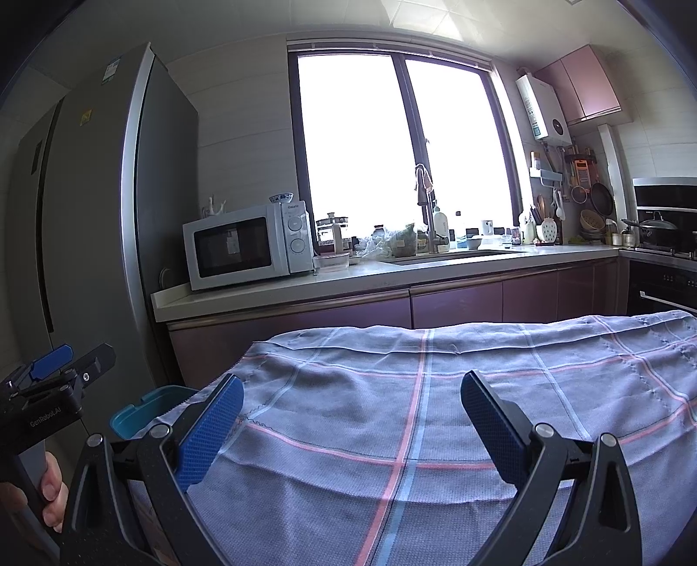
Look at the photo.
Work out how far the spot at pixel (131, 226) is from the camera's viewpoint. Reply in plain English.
The spot at pixel (131, 226) is at a depth of 555 millimeters.
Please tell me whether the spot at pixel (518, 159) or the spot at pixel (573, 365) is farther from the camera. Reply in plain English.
Comparing the spot at pixel (573, 365) and the spot at pixel (518, 159), the more distant object is the spot at pixel (518, 159).
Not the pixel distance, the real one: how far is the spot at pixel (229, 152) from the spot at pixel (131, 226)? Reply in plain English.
In the real scene, the spot at pixel (229, 152) and the spot at pixel (131, 226) are separated by 752 millimeters, point to point.
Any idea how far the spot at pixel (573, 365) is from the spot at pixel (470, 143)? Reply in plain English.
From the spot at pixel (573, 365) to the spot at pixel (470, 143) it is 1685 millimeters.
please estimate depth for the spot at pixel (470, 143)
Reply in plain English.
The picture puts the spot at pixel (470, 143) at a depth of 1411 millimeters.
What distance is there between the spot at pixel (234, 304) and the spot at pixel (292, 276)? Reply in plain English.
Measured point to point, the spot at pixel (234, 304) and the spot at pixel (292, 276) are 289 millimeters apart.
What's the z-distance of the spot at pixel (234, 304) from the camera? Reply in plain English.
Measured from the camera, the spot at pixel (234, 304) is 679 millimeters away.
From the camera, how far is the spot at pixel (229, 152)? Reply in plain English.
From where the picture was taken, the spot at pixel (229, 152) is about 1089 millimeters away.
